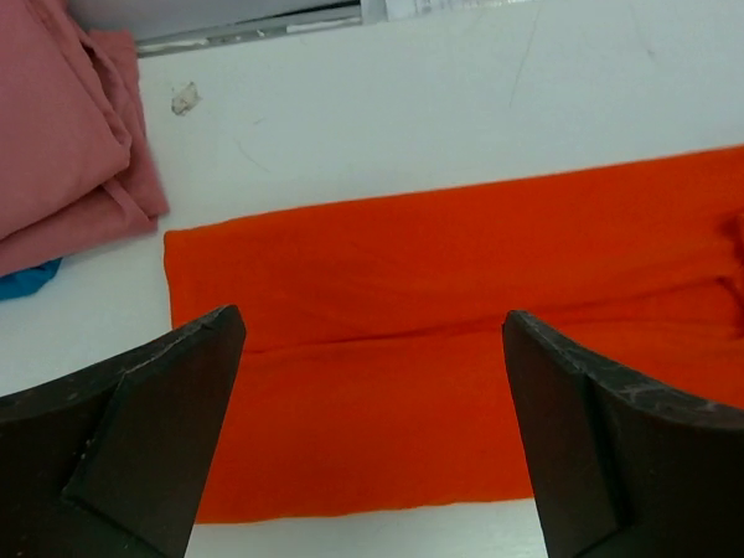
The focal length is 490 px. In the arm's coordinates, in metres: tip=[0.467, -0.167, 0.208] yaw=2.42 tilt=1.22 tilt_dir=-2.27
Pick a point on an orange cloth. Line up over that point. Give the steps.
Orange cloth: pixel (370, 399)
Going straight down, the gripper lands at: (396, 381)
Error right in the image ≈ -0.017 m
Error up in the image ≈ -0.012 m
Image right, in the arm's axes = (cos(yaw), sin(yaw)) = (cos(2.42), sin(2.42)) = (-0.751, 0.661)
Image up, in the arm's axes = (-sin(yaw), cos(yaw)) = (-0.661, -0.751)
Move = error right · image right + error up · image up = -0.017 · (-0.751, 0.661) + (-0.012) · (-0.661, -0.751) = (0.021, -0.002) m
New position = tip + move = (0.467, -0.167) + (0.021, -0.002) = (0.488, -0.169) m
Length of the move = √(0.021² + (-0.002)²) = 0.021 m
Lined up to begin with (within 0.02 m)? 0.021 ≥ 0.02, so no
